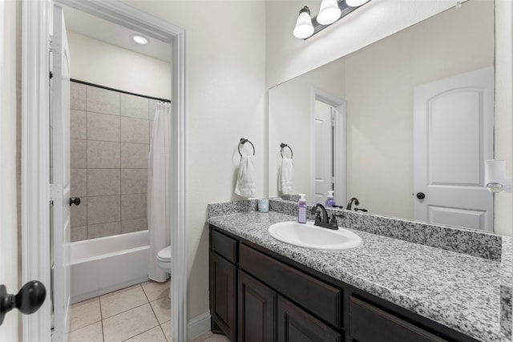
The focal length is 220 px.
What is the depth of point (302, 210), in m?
1.437
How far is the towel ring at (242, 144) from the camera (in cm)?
180.3
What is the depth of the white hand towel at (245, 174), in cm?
172.0
